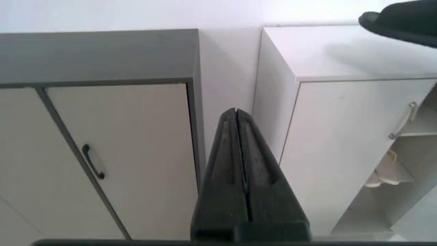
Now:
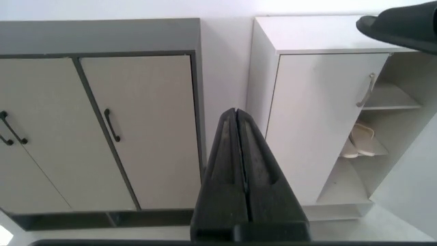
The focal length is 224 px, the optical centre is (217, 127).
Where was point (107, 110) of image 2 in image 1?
[86, 146]
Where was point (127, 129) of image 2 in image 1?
[112, 165]
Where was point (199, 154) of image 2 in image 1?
[198, 189]
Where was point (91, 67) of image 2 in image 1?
[63, 97]
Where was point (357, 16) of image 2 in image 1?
hidden
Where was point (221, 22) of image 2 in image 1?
[224, 33]
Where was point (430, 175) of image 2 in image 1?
out of view
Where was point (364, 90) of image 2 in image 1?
[400, 120]
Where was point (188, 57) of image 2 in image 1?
[183, 85]
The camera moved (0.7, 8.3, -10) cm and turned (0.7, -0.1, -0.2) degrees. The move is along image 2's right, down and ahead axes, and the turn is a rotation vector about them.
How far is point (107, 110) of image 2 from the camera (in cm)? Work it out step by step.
Match in image 1: (86, 146)
Lens distortion: small
With the camera's turn undone = (86, 146) rotated by (-0.7, 0.1, 0.2) degrees = (86, 148)
Shift in y = 148 - 110 = 38 px
Pixels from centre = 148 - 127 = 21 px
Depth = (focal length × move down - pixels from centre × move ahead) / shift = (224 × 8.3 - 21 × (-10)) / 38 = (1859.2 - (-210)) / 38 = 2069.2 / 38 = 54.5 cm
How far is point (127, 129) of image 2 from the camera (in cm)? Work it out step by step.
Match in image 1: (112, 165)
Lens distortion: small
With the camera's turn undone = (112, 165) rotated by (-0.7, 0.1, 0.2) degrees = (112, 167)
Shift in y = 167 - 129 = 38 px
Pixels from centre = 167 - 127 = 40 px
Depth = (focal length × move down - pixels from centre × move ahead) / shift = (224 × 8.3 - 40 × (-10)) / 38 = (1859.2 - (-400)) / 38 = 2259.2 / 38 = 59.5 cm
